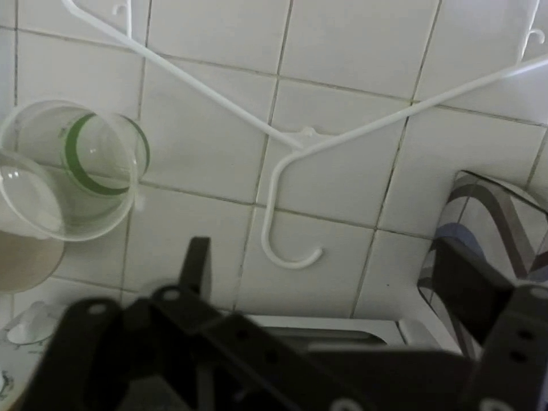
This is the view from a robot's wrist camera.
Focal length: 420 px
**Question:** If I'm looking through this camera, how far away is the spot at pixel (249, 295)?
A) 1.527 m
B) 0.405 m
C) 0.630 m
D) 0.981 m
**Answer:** B)

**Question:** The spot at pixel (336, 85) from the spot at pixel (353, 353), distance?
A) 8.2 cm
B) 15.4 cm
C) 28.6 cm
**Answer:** C)

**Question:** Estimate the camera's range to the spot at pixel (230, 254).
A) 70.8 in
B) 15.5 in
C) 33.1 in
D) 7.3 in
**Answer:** B)

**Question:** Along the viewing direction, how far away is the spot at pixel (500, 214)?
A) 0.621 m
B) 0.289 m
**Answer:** B)

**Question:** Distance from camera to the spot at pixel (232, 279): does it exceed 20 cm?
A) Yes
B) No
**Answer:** A)

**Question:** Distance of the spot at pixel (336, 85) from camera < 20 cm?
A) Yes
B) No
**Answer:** B)

